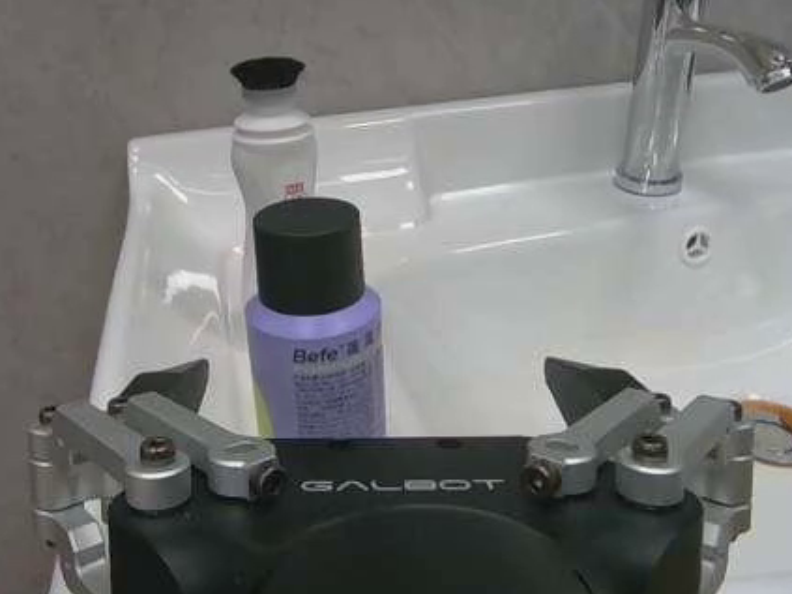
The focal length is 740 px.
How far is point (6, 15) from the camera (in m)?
0.507
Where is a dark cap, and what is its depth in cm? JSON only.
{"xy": [306, 237], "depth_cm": 21.9}
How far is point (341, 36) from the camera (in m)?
0.561
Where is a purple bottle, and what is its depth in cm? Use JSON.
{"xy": [313, 317], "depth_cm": 22.4}
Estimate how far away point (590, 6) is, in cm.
59.6
